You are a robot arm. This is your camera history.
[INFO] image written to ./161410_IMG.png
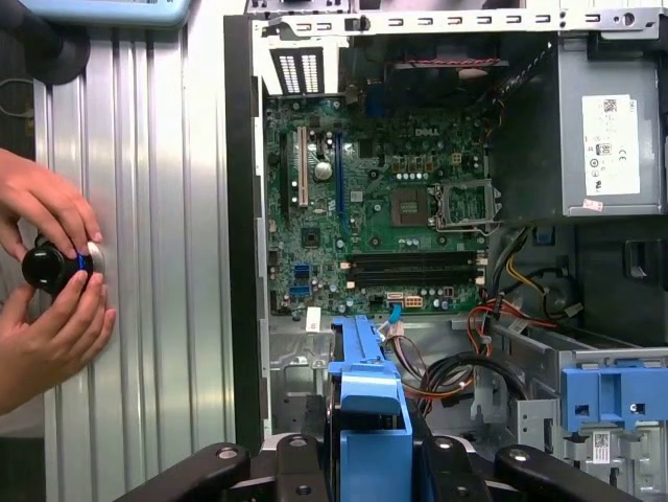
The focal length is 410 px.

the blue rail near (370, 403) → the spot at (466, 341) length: 15.0 inches
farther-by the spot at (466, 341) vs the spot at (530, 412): 6.1 inches
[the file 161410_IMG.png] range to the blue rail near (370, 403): 4.8 inches
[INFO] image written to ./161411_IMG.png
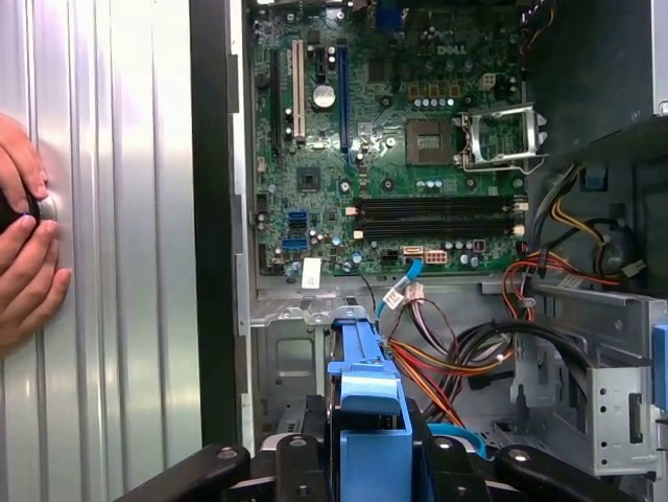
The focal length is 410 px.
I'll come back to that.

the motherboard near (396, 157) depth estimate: 14.7 inches
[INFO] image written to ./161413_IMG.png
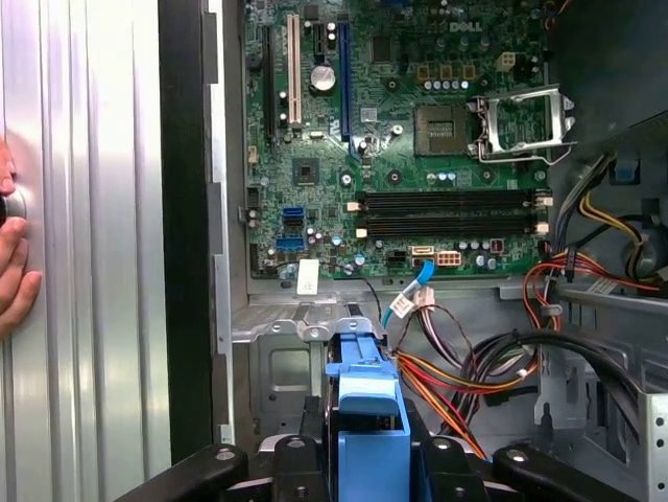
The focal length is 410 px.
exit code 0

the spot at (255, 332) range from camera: 8.0 inches
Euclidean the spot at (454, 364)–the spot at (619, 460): 4.5 inches
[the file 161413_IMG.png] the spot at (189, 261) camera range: 7.0 inches
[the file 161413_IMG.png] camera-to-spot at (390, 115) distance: 13.1 inches
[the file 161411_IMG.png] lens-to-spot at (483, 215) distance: 14.6 inches
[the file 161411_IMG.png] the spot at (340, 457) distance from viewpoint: 4.6 inches
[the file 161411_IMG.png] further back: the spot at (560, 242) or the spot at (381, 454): The spot at (560, 242)
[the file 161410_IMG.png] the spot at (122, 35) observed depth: 18.5 inches
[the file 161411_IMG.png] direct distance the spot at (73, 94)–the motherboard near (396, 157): 12.2 inches
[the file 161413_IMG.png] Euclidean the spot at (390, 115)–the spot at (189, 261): 8.7 inches
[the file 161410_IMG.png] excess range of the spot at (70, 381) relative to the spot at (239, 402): 6.9 inches
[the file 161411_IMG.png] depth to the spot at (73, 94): 15.2 inches
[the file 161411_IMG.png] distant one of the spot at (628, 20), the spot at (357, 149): The spot at (357, 149)
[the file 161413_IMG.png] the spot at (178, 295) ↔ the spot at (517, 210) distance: 10.6 inches
